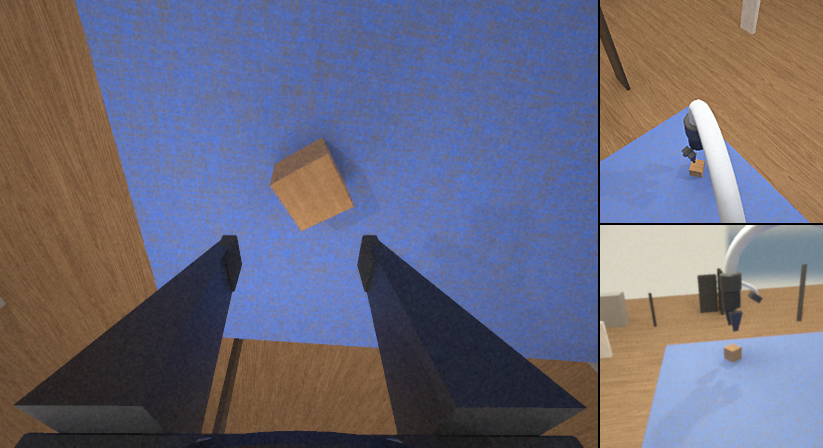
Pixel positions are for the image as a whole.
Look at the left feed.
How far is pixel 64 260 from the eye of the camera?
1.317 meters

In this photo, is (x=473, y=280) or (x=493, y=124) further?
(x=473, y=280)

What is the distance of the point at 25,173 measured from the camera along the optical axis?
1.050m

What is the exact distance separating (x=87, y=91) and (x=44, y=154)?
363mm

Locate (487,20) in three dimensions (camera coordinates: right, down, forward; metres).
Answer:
(0.126, -0.137, 0.168)

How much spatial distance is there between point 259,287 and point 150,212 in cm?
14.9

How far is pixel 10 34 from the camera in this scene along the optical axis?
2.627 feet

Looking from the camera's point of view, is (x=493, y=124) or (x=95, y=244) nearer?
(x=493, y=124)

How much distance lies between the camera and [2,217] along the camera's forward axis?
116.7 cm

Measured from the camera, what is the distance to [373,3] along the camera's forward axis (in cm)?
16.3

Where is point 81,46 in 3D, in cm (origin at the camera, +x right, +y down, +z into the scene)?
(-72.1, -58.6, 81.9)

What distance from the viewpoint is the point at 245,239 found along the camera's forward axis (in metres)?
0.265

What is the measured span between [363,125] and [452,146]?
0.081m

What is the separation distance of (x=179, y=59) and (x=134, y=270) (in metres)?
1.493

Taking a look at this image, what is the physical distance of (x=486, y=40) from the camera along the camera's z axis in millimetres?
174

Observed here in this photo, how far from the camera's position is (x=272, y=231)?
0.260m

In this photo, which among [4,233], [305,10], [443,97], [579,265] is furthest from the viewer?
[4,233]

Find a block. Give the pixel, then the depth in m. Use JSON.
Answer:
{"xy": [310, 186], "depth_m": 0.180}
